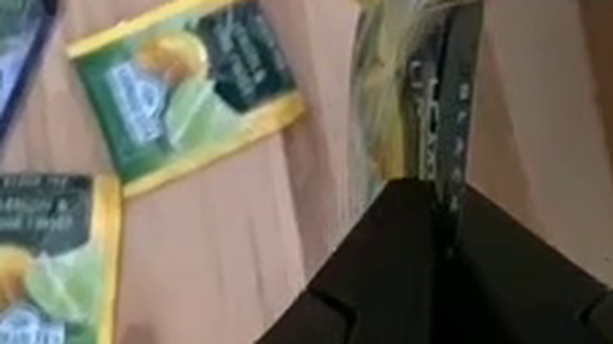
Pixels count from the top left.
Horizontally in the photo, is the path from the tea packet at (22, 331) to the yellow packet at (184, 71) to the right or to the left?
right
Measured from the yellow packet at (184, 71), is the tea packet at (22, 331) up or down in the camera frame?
down
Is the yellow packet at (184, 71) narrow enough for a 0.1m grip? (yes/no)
Yes.
